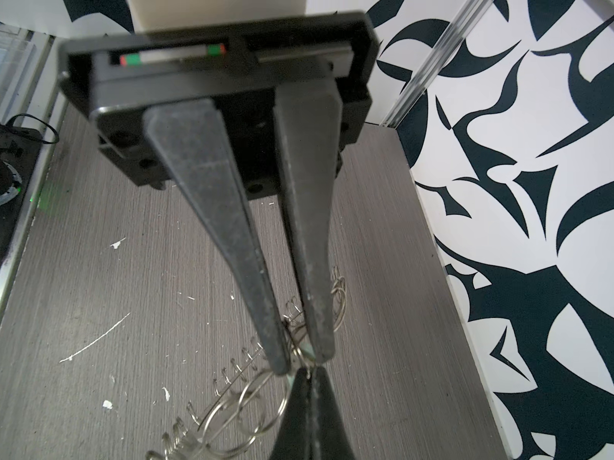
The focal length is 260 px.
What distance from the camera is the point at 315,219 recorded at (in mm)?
79

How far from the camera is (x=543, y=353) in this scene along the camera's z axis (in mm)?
420

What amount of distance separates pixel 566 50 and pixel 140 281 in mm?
728

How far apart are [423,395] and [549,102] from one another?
0.505 meters

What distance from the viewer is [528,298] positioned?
444 mm

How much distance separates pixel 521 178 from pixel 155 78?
1.908 ft

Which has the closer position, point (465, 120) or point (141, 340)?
point (141, 340)

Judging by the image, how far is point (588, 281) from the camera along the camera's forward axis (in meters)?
0.376

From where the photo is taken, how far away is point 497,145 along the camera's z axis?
1.641ft

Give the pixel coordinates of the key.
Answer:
(301, 354)

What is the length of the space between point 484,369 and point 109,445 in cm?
61.5

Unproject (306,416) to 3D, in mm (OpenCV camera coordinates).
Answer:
(0, 47, 69)

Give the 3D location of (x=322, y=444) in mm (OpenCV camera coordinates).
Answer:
(4, 48, 61)

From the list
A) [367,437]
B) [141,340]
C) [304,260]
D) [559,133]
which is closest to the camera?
[304,260]

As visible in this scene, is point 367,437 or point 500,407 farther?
point 500,407

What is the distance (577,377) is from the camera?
381 mm

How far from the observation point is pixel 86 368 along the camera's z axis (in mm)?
310

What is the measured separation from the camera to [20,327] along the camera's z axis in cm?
30.8
